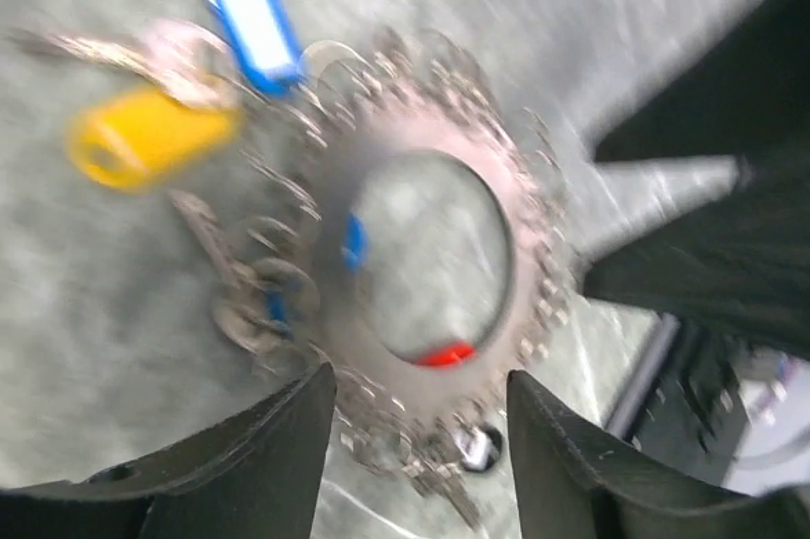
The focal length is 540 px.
> For someone facing the lens head-on, which arm, left or right, would have to reach across their body to touch the blue-headed key @ (250,8)?
[1] left
[2] right
1
> Turned upside down, would this picture show the blue-headed key @ (250,8) on the gripper's left?
[1] yes
[2] no
2
